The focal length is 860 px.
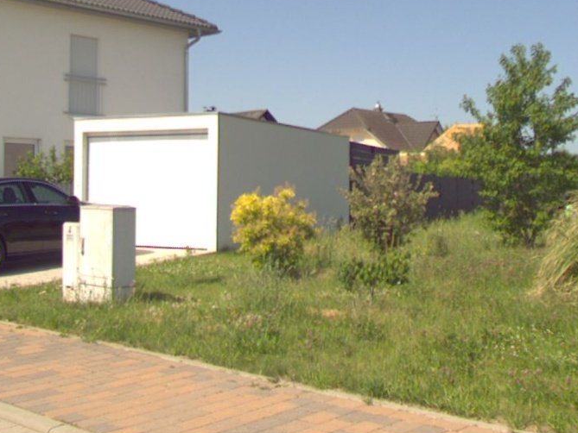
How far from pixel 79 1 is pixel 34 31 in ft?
4.82

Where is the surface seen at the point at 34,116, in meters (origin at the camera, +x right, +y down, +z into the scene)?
(-6.20, -2.36, 20.73)

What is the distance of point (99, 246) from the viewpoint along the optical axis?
9207 mm

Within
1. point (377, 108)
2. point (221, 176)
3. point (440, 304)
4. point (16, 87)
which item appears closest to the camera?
point (440, 304)

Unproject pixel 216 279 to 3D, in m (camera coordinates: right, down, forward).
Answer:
(-1.04, 0.87, 12.33)

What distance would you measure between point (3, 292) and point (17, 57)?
11.7 m

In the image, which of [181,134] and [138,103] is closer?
[181,134]

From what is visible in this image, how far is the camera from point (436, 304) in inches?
380

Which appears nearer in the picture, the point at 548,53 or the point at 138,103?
the point at 548,53

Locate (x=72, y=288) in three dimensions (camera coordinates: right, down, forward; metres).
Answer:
(-2.81, 0.91, 11.16)

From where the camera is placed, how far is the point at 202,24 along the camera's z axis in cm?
2428

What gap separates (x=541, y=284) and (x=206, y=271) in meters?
4.97

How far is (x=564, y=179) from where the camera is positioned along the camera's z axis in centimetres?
1813

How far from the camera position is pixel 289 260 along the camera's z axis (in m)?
11.7

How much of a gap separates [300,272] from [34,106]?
11348mm

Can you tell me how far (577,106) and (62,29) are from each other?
40.6ft

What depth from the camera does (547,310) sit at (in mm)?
9235

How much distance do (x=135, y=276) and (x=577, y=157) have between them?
40.0 ft

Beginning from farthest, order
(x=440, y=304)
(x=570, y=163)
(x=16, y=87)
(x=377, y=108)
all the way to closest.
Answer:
(x=377, y=108) → (x=16, y=87) → (x=570, y=163) → (x=440, y=304)

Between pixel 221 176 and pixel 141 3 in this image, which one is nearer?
pixel 221 176

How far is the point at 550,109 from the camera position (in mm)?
17771

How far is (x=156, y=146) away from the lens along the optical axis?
16.4 meters

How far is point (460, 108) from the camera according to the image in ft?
61.5
